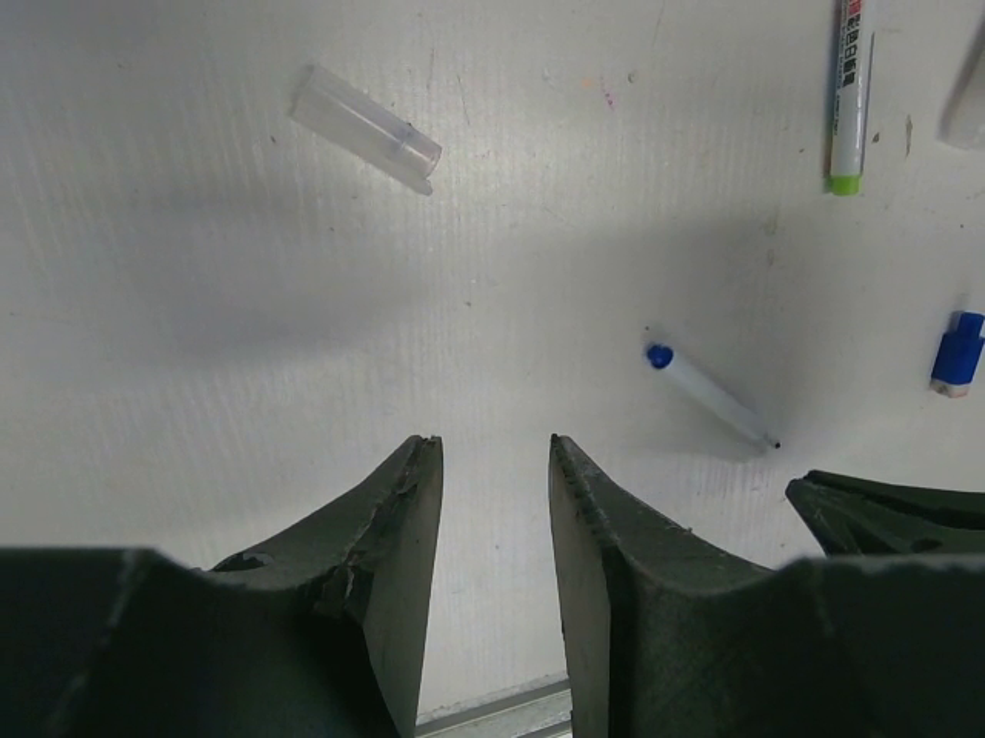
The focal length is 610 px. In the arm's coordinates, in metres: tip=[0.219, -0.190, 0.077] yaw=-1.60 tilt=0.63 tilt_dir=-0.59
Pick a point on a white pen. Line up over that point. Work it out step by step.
White pen: pixel (665, 360)
Where the gripper would land: (429, 367)
Offset right in the picture ≈ 0.092 m
Offset up in the picture ≈ -0.007 m
Picture right, in the arm's axes = (cos(yaw), sin(yaw)) = (cos(-1.60), sin(-1.60)) = (-0.029, -1.000)
Picture up, in the arm's axes = (-sin(yaw), cos(yaw)) = (1.000, -0.029)
Move = offset right × picture right + offset up × picture up = 0.092 × (-0.029, -1.000) + (-0.007) × (1.000, -0.029) = (-0.010, -0.092) m
Target = tip + move = (0.219, -0.190) + (-0.010, -0.092) = (0.209, -0.282) m
Distance to move = √((-0.010)² + (-0.092)²) = 0.093 m
Lined up before moving (within 0.02 m)? 0.093 ≥ 0.02, so no
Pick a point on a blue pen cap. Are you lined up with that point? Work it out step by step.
Blue pen cap: pixel (959, 354)
Where the gripper would land: (429, 367)
Offset right in the picture ≈ 0.249 m
Offset up in the picture ≈ -0.020 m, ignoring height (the point only appears above the landing spot because of the viewpoint)
Picture right, in the arm's axes = (cos(yaw), sin(yaw)) = (cos(-1.60), sin(-1.60)) = (-0.029, -1.000)
Picture up, in the arm's axes = (-sin(yaw), cos(yaw)) = (1.000, -0.029)
Move = offset right × picture right + offset up × picture up = 0.249 × (-0.029, -1.000) + (-0.020) × (1.000, -0.029) = (-0.027, -0.248) m
Target = tip + move = (0.219, -0.190) + (-0.027, -0.248) = (0.192, -0.438) m
Distance to move = √((-0.027)² + (-0.248)²) = 0.249 m
Lined up (within 0.02 m)? 0.249 ≥ 0.02, so no
